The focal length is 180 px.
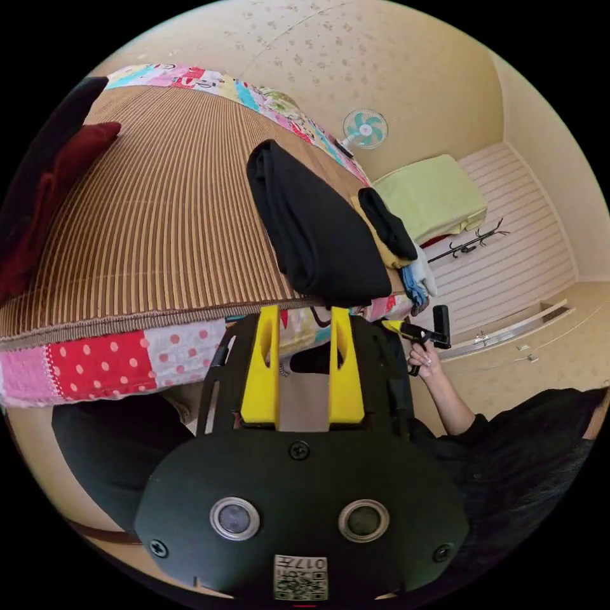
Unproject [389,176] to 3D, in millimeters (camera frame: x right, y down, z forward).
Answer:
(1091, -1798, 1849)

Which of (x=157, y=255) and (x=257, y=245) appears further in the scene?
(x=257, y=245)

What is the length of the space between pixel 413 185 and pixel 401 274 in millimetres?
1846

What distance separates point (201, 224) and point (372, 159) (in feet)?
7.802

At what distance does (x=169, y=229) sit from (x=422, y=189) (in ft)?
8.481

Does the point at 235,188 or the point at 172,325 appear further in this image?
the point at 235,188

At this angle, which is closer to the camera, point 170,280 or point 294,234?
point 170,280

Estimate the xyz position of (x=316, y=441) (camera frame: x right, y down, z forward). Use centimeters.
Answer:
(0.3, 4.3, 5.0)

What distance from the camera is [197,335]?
0.640 feet

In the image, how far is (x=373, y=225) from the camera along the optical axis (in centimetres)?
69.6

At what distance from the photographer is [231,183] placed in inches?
10.89

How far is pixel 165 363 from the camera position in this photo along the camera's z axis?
6.58 inches

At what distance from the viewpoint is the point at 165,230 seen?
0.183 metres

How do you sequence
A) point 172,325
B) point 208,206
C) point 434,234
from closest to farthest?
1. point 172,325
2. point 208,206
3. point 434,234

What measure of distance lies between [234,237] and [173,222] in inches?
3.83

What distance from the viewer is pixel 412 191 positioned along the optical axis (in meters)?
1.726

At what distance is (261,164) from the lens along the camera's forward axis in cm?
29.0

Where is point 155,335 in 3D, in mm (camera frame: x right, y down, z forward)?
(-169, 27, 156)

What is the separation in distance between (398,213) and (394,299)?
1.919 metres

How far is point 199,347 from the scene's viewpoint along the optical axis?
0.650 feet

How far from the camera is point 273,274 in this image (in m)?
0.289

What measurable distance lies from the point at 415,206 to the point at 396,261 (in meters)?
1.759

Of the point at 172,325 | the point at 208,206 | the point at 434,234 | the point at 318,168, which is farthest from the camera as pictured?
the point at 434,234
